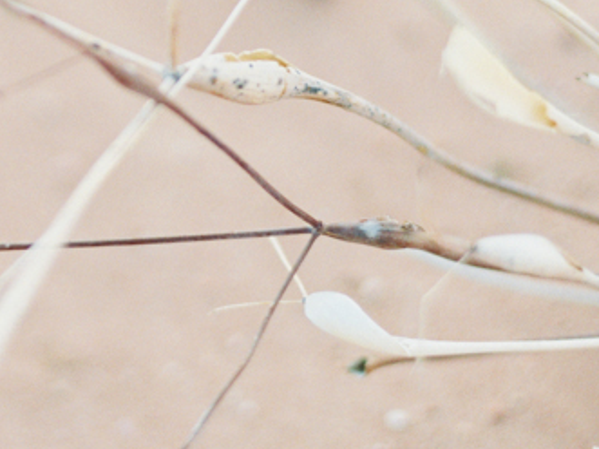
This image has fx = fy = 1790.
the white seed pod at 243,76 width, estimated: 1 cm
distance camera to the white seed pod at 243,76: 36 cm
